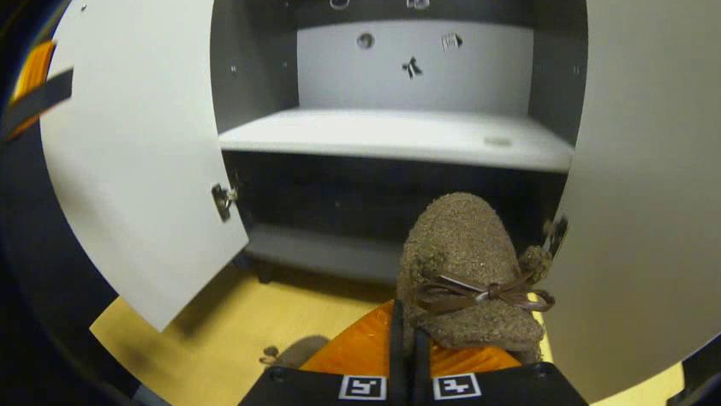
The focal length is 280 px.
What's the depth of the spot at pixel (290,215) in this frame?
476 millimeters
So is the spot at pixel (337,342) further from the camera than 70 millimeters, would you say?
Yes
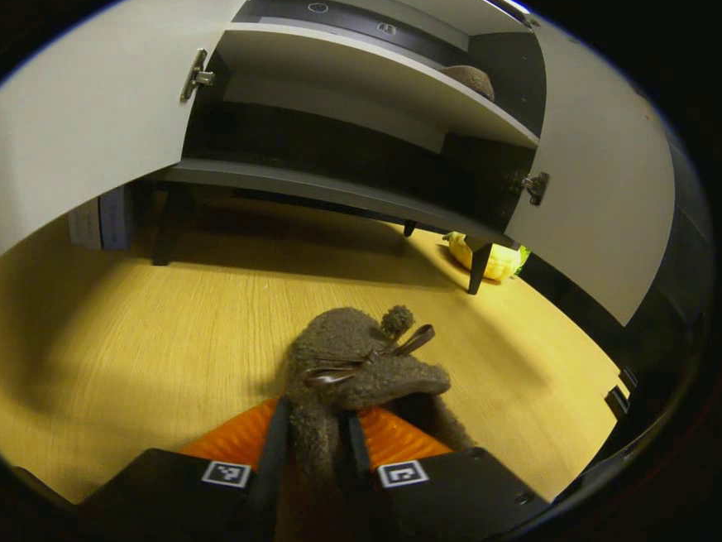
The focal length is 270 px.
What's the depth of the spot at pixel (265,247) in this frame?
335 millimeters
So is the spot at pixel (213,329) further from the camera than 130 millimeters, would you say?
Yes
